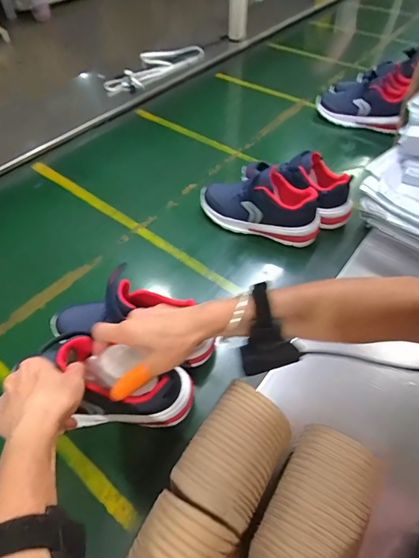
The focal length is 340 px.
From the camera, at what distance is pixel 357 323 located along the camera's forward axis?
1.063 ft

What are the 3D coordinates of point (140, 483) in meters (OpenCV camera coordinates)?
(-0.087, 0.257, 0.423)

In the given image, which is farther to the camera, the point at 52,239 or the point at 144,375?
the point at 52,239

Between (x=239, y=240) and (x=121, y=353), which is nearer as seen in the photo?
(x=121, y=353)

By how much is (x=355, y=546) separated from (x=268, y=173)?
0.534 metres

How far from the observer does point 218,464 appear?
31.5cm

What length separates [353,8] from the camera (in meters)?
1.210

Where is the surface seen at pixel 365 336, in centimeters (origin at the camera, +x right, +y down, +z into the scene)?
(15.6, 5.8, 33.8)

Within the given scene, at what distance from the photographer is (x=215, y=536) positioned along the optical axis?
10.14 inches

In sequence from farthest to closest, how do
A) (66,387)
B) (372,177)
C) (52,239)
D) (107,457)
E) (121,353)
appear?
(52,239) > (372,177) > (107,457) > (121,353) > (66,387)

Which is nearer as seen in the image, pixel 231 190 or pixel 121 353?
pixel 121 353

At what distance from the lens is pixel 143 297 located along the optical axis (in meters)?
0.482

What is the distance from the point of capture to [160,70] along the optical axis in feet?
3.536

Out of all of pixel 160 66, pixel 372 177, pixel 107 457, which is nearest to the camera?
pixel 107 457

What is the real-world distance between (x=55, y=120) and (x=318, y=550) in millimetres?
1790

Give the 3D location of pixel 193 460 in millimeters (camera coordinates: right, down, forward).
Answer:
(-15, 176, 326)

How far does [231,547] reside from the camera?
0.853 ft

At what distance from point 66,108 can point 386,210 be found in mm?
1492

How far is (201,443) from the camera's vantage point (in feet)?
1.097

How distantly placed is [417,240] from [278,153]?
0.661 metres

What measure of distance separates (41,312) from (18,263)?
15.6 cm

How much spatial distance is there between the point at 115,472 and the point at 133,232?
43.7 cm

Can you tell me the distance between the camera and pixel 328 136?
0.962 meters
